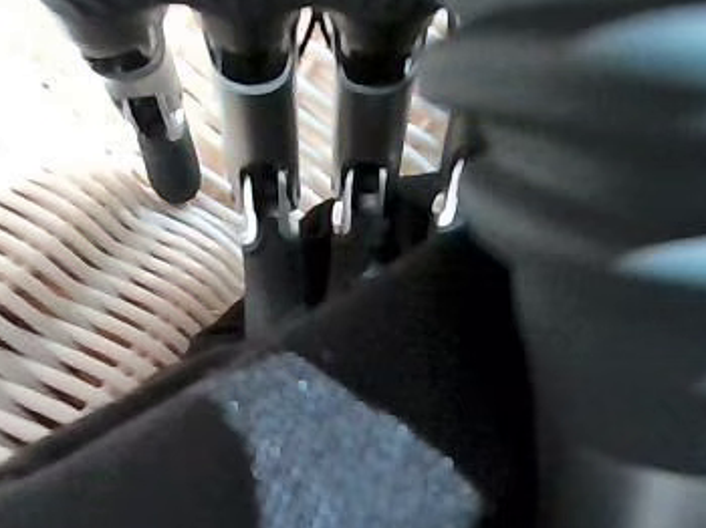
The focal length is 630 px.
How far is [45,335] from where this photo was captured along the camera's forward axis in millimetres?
145

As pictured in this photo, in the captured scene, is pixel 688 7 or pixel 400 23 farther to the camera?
pixel 400 23

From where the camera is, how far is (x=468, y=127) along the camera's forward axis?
74mm

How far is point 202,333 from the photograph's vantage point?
0.166 m

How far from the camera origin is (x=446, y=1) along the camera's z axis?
0.228 feet

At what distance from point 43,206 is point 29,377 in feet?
0.178

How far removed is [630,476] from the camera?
69mm

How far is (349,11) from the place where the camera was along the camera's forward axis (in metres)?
0.095

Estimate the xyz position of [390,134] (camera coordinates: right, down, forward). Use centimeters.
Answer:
(0.7, -2.6, 14.0)

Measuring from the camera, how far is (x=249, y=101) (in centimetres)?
12.6

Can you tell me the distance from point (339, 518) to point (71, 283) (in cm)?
11.8

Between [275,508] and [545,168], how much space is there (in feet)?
0.150

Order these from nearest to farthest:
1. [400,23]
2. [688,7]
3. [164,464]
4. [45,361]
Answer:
[688,7] → [164,464] → [400,23] → [45,361]

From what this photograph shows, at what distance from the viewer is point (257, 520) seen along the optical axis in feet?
0.224

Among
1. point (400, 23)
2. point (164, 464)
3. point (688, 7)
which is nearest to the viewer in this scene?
point (688, 7)

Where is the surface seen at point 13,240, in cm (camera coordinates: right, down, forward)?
(-8.7, -0.6, 15.7)

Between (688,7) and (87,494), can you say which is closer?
(688,7)

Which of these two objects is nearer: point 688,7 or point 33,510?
point 688,7

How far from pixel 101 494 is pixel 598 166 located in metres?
0.067

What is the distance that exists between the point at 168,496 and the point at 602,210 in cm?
5.7

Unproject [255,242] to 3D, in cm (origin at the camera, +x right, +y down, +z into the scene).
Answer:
(-2.1, -0.4, 13.9)

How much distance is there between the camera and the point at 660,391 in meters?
0.066
